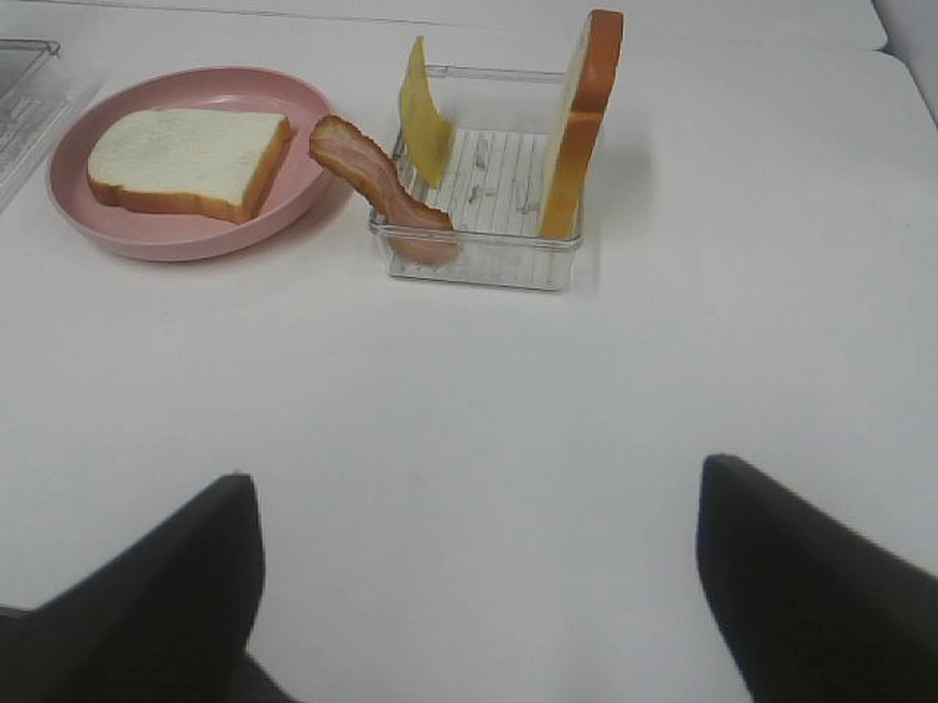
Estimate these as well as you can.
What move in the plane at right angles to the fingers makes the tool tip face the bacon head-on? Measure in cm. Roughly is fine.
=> 7 to the left and 1 up
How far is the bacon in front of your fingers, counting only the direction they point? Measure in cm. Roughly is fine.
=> 36
